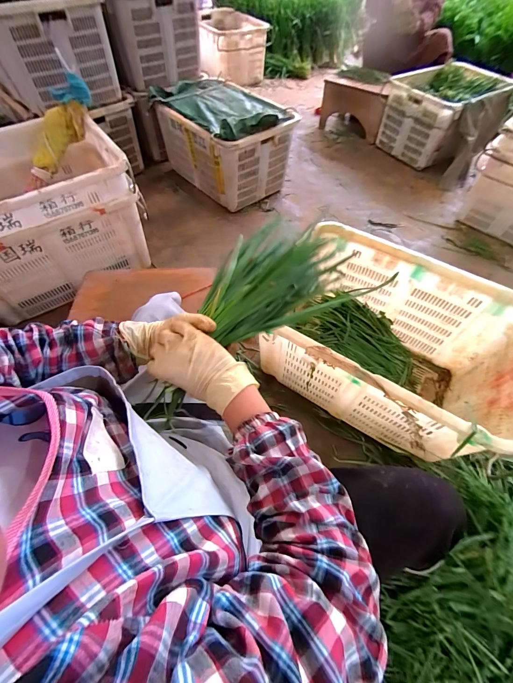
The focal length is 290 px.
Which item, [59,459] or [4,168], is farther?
[4,168]

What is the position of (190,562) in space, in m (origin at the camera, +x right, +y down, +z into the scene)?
(-0.045, 0.151, 0.200)

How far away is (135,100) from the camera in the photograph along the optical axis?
4.381 ft

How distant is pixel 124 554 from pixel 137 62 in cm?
176.7

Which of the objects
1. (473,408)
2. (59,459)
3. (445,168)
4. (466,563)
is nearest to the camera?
(59,459)

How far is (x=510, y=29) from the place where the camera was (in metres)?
1.760

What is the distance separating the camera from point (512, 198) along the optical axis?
1217mm

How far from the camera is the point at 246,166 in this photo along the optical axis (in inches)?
50.51

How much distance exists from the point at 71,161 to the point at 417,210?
154.6cm

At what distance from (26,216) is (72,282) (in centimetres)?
26.5

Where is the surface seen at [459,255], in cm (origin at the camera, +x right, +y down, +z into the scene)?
(91.3, -38.6, 132.3)

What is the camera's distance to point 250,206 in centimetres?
146.3

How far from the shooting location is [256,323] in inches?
16.87

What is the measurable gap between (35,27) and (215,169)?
2.321ft

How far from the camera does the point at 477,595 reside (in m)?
0.595

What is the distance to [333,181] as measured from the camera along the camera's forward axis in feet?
5.295

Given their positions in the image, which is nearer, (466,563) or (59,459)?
(59,459)

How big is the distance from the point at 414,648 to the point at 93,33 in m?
2.050

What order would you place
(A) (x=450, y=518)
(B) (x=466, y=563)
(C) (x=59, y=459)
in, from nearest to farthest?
(C) (x=59, y=459)
(A) (x=450, y=518)
(B) (x=466, y=563)

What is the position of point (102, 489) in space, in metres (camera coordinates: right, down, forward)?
(-0.119, 0.114, 0.226)

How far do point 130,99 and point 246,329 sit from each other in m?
1.507

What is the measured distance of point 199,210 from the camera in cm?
144.3

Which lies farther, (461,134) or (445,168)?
(445,168)
